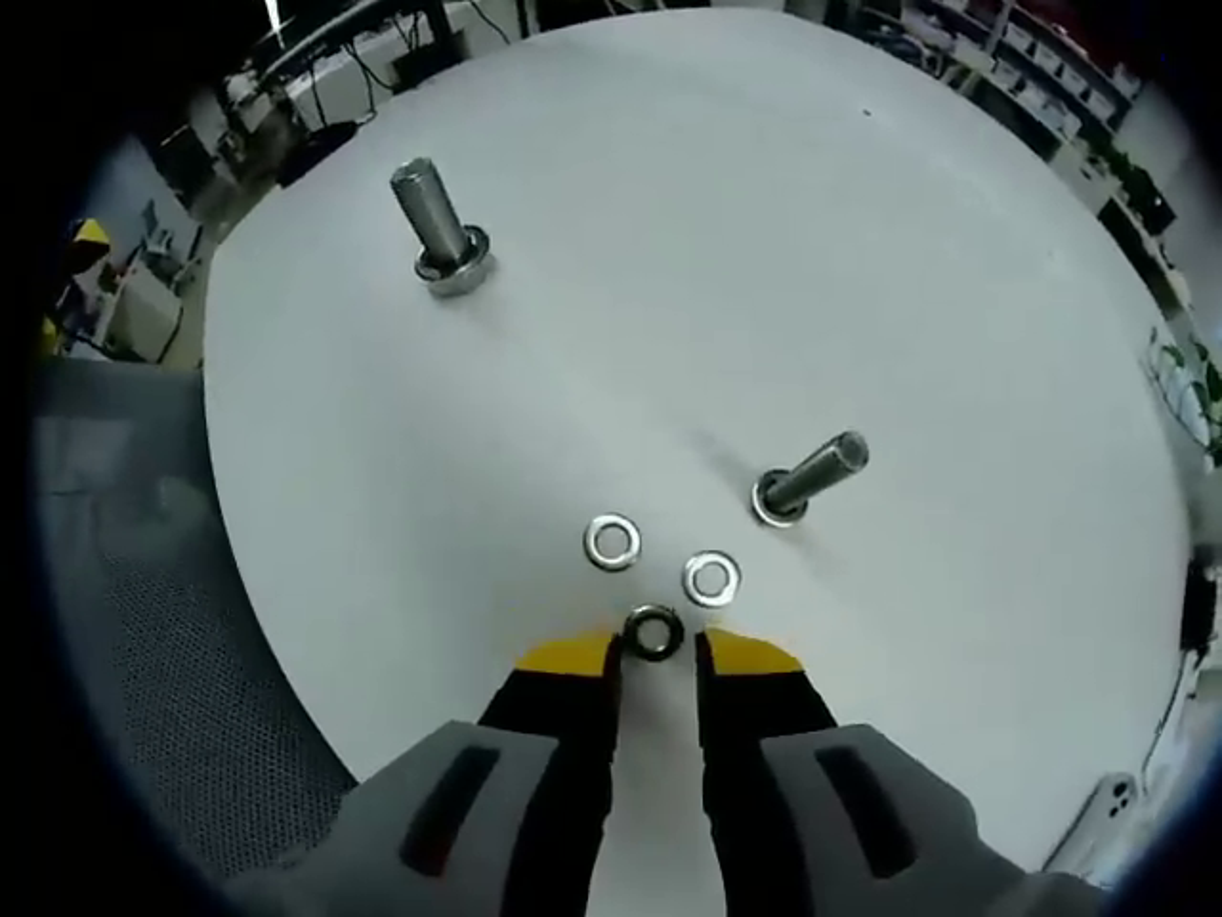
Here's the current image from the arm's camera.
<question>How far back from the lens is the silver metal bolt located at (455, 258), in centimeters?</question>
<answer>14.5</answer>
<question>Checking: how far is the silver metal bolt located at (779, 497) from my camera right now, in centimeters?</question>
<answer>11.8</answer>
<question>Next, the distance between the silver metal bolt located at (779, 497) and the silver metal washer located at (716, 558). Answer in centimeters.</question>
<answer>3.1</answer>
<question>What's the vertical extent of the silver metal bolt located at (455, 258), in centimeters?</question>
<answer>6.6</answer>
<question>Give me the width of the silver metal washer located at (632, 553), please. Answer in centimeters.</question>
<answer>1.9</answer>
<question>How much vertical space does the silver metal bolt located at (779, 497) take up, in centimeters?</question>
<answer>6.3</answer>
